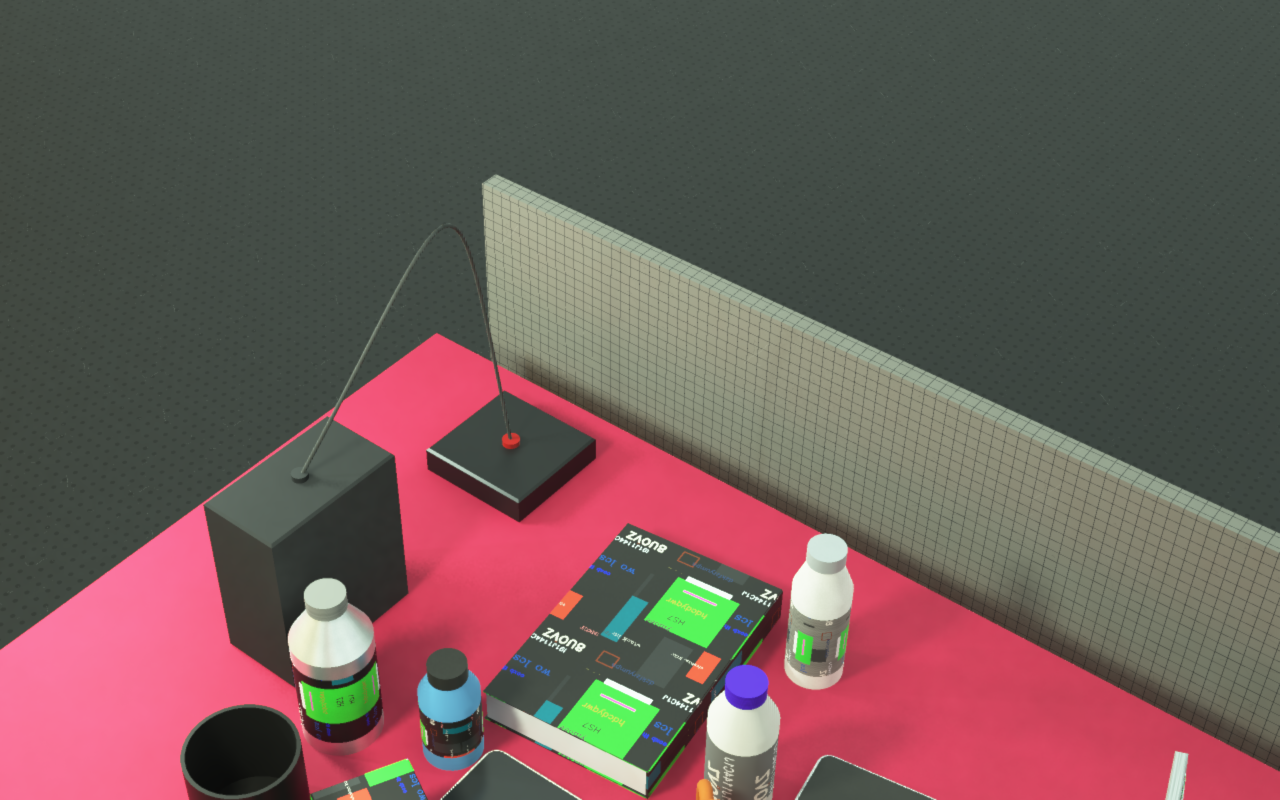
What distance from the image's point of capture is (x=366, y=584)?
1.436 m

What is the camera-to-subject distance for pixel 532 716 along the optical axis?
136.4cm

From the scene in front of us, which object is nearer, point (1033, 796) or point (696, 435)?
point (1033, 796)

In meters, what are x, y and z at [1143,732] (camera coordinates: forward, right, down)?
(1.397, 0.387, 0.256)

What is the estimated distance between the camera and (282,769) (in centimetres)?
133.7

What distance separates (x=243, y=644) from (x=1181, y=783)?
2.367 feet

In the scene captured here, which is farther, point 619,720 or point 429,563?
point 429,563

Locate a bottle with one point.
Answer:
(819, 615)

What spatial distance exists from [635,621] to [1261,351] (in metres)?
1.802

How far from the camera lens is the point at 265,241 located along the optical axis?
3.095 m

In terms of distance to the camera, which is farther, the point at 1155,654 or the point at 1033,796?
the point at 1155,654

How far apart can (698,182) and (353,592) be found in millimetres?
1933

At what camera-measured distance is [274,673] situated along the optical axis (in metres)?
1.425

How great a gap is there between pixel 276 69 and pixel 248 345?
853 millimetres

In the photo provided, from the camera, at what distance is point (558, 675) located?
1390 mm

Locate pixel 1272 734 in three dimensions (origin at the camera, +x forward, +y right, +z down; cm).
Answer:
(147.7, 51.4, 27.2)

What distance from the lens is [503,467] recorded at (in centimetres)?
157.3

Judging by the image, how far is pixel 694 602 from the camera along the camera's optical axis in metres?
1.449
